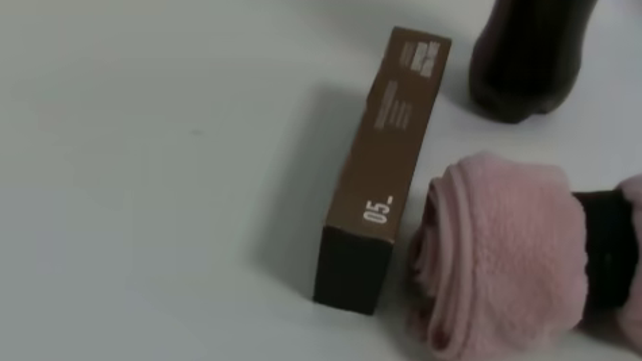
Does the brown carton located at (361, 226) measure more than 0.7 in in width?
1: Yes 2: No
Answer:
1: Yes
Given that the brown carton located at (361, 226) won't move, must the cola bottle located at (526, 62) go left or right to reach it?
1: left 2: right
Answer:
1: left
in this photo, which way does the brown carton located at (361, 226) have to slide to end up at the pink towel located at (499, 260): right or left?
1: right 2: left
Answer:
1: right
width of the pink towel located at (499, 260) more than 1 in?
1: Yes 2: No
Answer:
1: Yes
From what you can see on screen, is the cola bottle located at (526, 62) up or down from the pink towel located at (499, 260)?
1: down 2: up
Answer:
2: up
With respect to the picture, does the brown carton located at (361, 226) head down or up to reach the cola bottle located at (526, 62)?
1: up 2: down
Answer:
1: up
